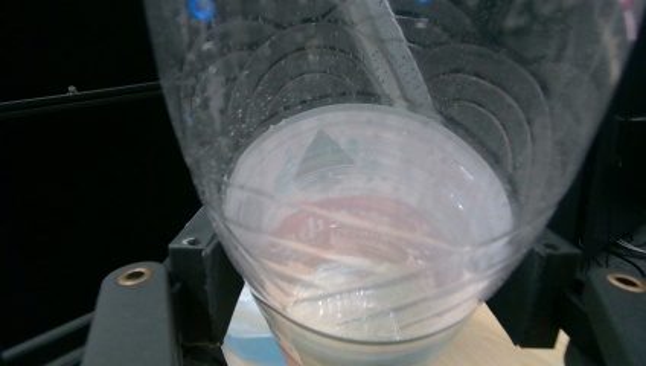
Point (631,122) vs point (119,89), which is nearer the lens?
point (119,89)
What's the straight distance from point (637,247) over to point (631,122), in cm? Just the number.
59
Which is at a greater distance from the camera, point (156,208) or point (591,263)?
point (591,263)
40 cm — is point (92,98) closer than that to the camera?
no
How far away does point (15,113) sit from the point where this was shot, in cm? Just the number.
83
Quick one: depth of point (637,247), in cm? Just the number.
147
